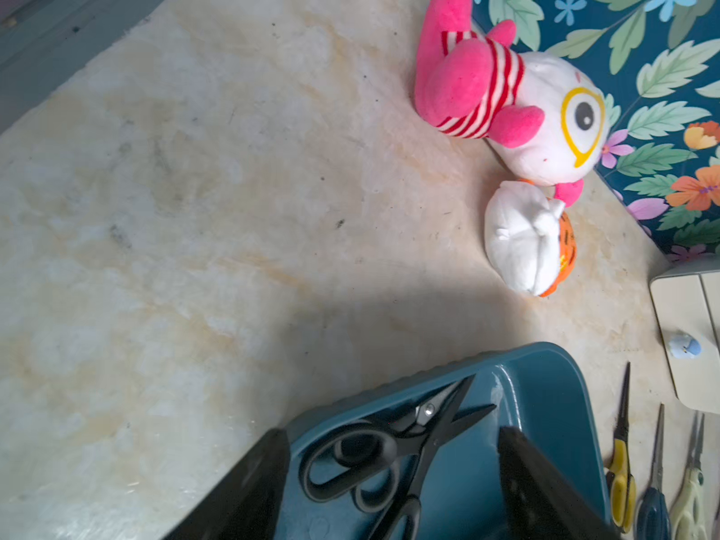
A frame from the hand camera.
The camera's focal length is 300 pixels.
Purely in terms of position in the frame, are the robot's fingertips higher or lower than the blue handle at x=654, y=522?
higher

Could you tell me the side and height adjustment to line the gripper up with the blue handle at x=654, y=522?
right 0.29 metres, down 0.31 metres

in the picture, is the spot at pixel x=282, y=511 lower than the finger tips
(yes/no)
yes

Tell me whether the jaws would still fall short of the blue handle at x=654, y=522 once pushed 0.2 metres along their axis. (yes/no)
no

